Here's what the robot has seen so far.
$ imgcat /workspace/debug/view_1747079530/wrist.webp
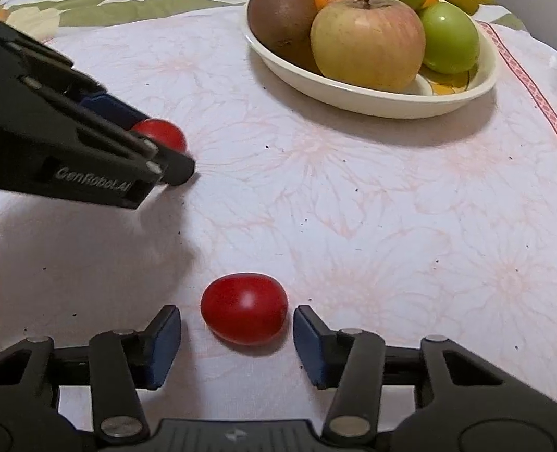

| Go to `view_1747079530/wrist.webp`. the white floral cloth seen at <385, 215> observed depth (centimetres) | 20.1 |
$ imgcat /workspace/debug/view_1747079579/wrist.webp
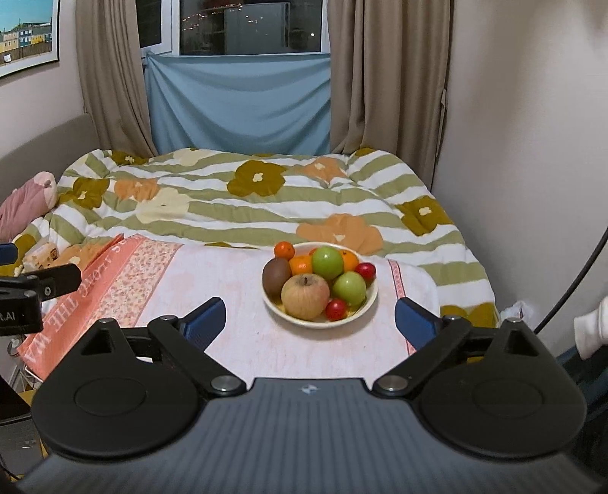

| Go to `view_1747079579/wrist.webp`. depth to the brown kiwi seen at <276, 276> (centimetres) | 44.7 |
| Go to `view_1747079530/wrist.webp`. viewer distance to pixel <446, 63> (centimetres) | 24.2 |
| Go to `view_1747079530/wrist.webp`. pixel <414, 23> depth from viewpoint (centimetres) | 19.7 |
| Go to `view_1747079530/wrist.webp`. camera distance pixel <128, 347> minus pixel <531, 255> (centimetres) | -9.2 |
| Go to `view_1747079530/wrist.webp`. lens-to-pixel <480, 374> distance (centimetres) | 7.6 |
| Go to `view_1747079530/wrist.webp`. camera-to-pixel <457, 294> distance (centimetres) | 17.6 |
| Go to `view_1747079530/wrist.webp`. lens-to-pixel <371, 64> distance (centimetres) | 20.1 |
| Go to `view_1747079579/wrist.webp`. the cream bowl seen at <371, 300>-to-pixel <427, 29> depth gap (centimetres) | 66.8 |
